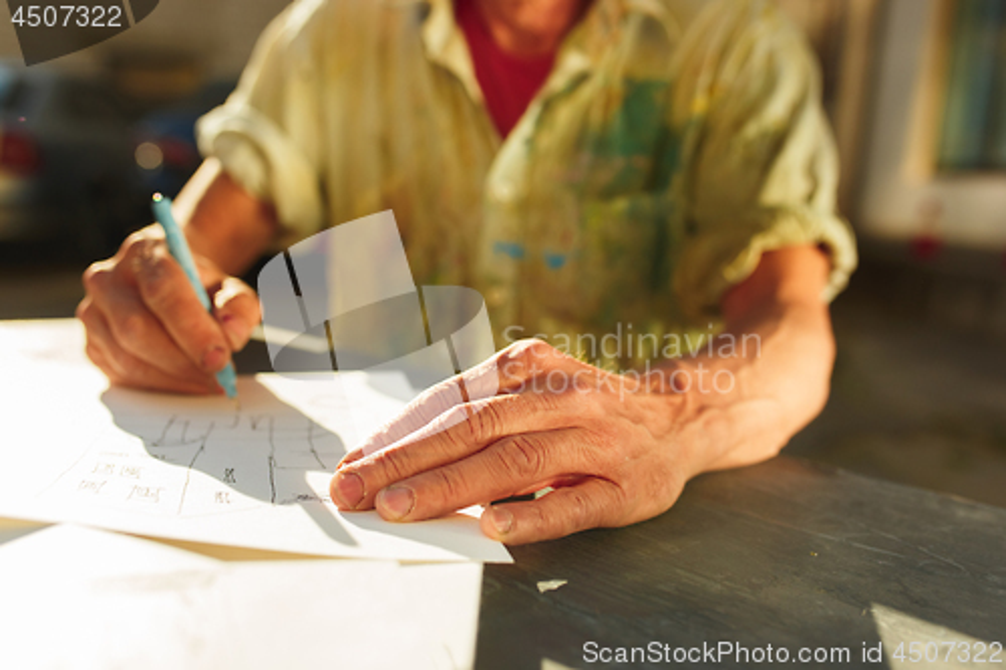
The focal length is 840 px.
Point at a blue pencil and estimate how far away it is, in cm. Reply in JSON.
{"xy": [190, 272], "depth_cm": 49.3}
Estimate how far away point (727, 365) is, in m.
0.490
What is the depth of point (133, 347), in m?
0.496
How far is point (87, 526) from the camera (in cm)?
34.3
